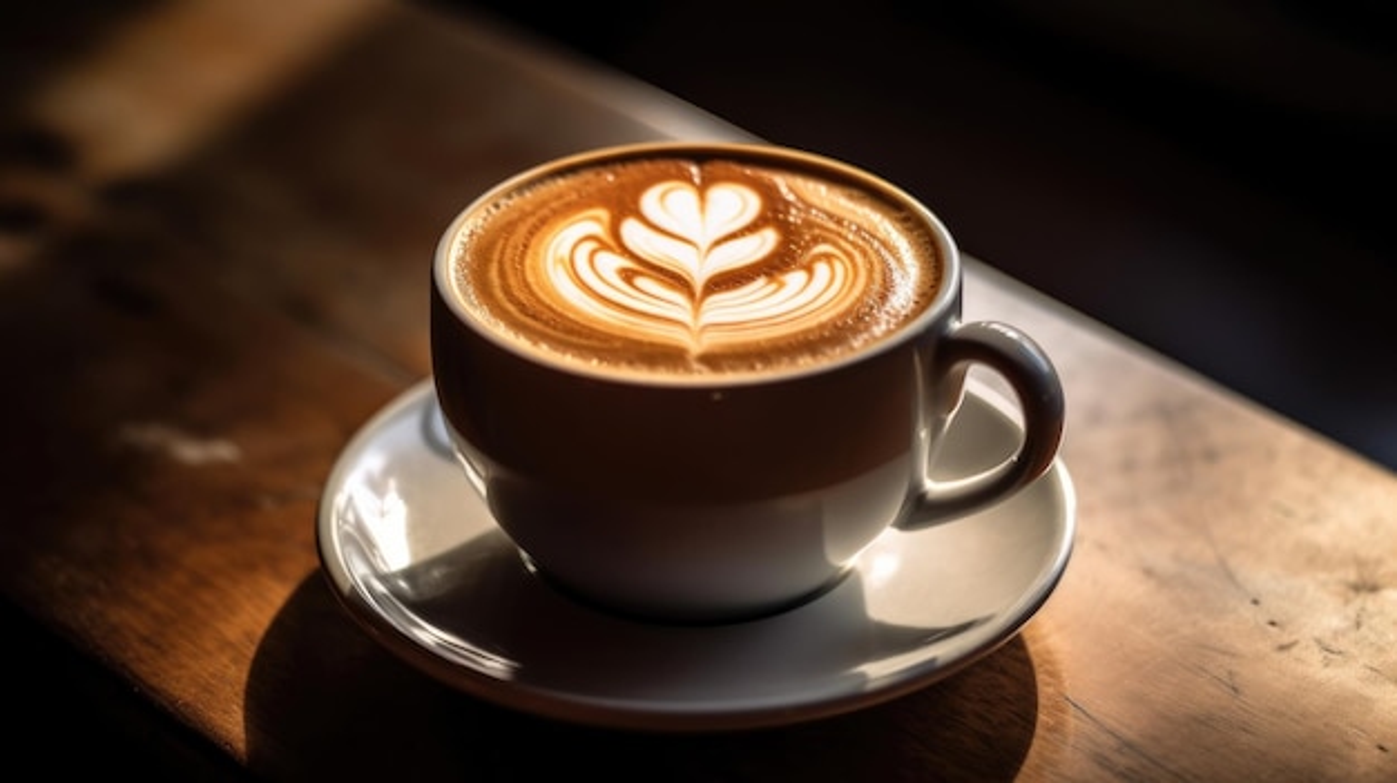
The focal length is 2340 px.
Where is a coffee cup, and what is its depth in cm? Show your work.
Pixel: (713, 371)
Edge pixels: (431, 340), (1061, 411)
Apparent size = sqrt((1061 - 431)^2 + (411 - 340)^2) = 634 px
Real size: about 12.2 cm
Depth = focal length * real size / apparent size = 2340 * 12.2 / 634 = 45.0 cm
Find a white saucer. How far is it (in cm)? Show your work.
Pixel: (666, 668)
Edge pixels: (331, 581), (1034, 607)
Apparent size = sqrt((1034 - 331)^2 + (607 - 581)^2) = 703 px
Real size: about 13.8 cm
Depth = focal length * real size / apparent size = 2340 * 13.8 / 703 = 45.9 cm
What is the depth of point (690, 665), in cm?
44.5
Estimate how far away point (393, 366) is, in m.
0.58
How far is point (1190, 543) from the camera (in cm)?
50.8
